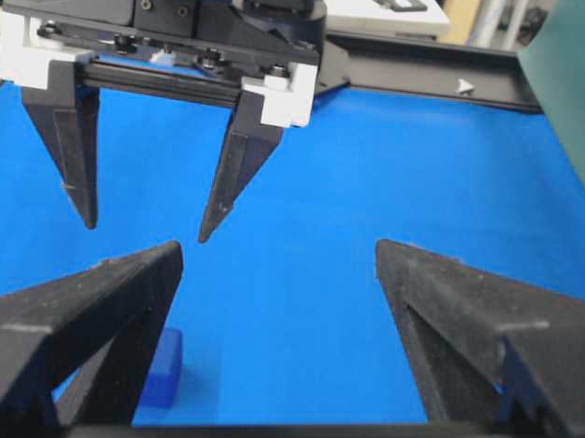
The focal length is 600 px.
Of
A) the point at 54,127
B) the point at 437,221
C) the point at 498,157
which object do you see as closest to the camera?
the point at 54,127

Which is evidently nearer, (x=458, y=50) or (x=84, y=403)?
(x=84, y=403)

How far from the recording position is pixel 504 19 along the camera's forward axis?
7.736 ft

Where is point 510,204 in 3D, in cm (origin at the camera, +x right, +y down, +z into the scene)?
(22.6, -1.5, 62.9)

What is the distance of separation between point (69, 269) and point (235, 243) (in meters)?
0.14

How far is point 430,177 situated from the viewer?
0.65 m

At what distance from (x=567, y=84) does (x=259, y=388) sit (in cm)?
56.1

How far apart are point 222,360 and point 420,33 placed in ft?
2.76

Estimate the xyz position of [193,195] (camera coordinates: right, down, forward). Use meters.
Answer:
(-0.094, -0.022, 0.578)

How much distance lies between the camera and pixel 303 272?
1.706 ft

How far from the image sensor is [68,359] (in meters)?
0.09

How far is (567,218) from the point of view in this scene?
623mm

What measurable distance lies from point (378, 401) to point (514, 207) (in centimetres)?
29.2

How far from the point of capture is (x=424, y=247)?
1.850 ft

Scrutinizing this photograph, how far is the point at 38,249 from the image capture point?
49.6 centimetres

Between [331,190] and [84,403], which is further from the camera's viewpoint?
[331,190]

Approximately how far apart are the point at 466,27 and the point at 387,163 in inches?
72.16

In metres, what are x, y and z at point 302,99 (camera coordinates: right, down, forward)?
(0.005, -0.054, 0.270)

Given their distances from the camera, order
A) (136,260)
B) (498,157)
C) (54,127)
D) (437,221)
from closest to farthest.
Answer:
(136,260) → (54,127) → (437,221) → (498,157)

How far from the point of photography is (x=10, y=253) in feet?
1.60

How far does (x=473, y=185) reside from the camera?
646mm

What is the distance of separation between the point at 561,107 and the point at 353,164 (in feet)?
0.96

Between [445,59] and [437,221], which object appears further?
[445,59]
